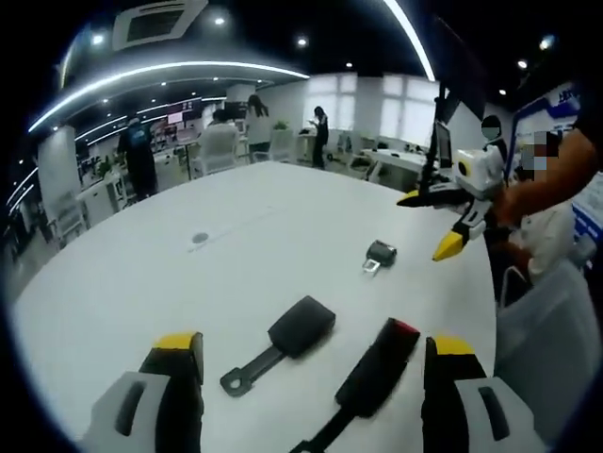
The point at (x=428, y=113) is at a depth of 10.3 feet.
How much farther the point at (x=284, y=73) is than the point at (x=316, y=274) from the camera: 12.0 feet.
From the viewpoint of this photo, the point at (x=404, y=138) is 12.1 feet away.
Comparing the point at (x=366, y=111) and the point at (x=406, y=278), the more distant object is the point at (x=366, y=111).
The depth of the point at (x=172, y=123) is 11.7 feet.
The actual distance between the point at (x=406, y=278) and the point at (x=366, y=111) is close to 16.0 feet.
